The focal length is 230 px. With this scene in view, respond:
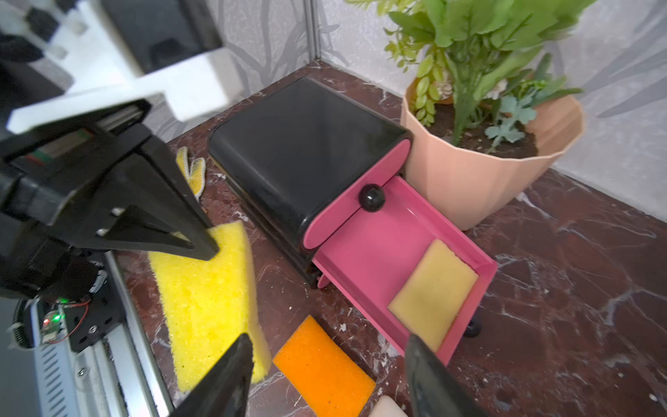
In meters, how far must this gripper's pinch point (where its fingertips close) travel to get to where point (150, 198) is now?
0.121

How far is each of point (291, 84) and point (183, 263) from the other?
27.0cm

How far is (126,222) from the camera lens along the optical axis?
0.507 ft

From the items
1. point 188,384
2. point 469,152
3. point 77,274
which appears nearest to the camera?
point 188,384

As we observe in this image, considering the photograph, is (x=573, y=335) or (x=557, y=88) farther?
(x=573, y=335)

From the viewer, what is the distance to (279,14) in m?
0.668

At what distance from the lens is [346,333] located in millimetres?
332

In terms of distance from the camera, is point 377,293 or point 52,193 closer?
point 52,193

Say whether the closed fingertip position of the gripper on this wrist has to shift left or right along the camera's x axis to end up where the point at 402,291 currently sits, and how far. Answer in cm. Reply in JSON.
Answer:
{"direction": "right", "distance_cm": 9.7}

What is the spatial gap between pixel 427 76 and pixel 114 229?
13.99 inches

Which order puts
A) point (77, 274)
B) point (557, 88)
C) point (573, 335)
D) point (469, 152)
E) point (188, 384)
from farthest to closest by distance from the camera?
1. point (77, 274)
2. point (573, 335)
3. point (557, 88)
4. point (469, 152)
5. point (188, 384)

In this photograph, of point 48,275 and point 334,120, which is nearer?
point 334,120

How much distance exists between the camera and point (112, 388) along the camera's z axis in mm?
315

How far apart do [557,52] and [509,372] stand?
476mm

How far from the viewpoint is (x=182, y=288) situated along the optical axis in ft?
0.561

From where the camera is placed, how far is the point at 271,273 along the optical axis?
1.265 ft

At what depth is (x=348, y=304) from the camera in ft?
1.152

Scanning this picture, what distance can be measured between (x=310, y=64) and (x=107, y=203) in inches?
30.32

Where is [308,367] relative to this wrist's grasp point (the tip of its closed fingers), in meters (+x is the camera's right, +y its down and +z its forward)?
(-0.022, 0.134, 0.200)

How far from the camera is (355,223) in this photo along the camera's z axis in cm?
33.6

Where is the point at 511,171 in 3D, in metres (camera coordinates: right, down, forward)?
(0.197, -0.039, 0.248)

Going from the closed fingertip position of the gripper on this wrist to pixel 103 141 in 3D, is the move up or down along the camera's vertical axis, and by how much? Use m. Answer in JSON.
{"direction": "up", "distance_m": 0.083}

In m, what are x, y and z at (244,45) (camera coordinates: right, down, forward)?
(-0.226, -0.428, 0.651)

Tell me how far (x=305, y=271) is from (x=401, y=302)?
0.410 ft

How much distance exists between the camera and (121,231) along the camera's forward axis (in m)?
0.149

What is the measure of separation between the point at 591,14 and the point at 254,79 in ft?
2.387

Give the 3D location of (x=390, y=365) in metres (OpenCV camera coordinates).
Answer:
(0.085, 0.190, 0.307)
